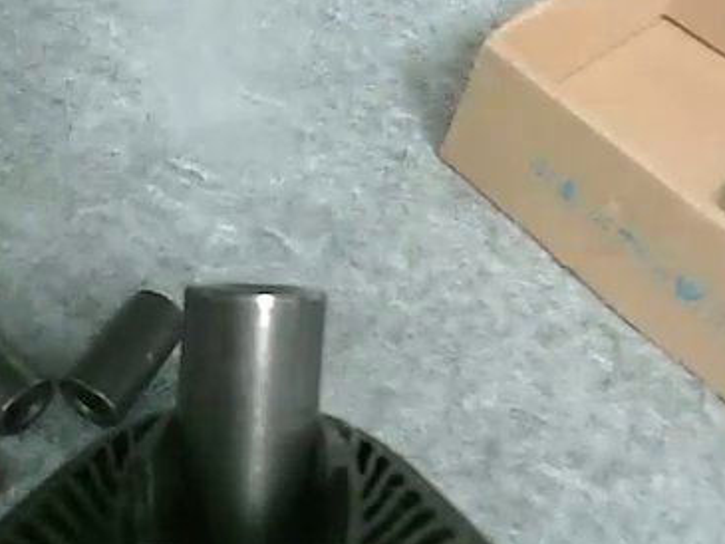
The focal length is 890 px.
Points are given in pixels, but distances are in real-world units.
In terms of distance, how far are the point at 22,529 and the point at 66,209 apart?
7.09 inches

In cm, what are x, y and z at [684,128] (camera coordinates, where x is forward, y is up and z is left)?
(34.7, 5.4, -12.0)

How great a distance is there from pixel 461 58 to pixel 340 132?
0.069 m

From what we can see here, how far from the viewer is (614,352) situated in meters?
0.276

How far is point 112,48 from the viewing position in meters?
0.305

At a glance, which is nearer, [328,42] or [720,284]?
[720,284]

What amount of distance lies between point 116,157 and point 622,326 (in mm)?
166

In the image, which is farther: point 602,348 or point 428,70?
point 428,70

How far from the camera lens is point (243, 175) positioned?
0.284m

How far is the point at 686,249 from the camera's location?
25.8 centimetres

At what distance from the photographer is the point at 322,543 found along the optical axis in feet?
0.373

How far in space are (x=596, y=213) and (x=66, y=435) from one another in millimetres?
164

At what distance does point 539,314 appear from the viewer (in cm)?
27.8

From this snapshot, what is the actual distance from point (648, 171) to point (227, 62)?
0.485ft

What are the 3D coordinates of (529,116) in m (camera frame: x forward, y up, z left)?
(0.272, 0.046, -0.049)

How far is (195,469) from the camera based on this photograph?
11.2 centimetres

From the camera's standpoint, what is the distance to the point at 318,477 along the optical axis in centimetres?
11.6

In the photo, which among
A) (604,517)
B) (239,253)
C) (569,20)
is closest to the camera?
(604,517)

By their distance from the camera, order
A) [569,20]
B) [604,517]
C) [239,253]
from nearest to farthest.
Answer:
[604,517] → [239,253] → [569,20]

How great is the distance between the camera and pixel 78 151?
10.80 inches

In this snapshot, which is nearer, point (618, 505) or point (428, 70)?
point (618, 505)

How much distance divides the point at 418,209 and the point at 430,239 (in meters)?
0.013

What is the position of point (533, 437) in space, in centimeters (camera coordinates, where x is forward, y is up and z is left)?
(25.0, -4.5, -4.6)
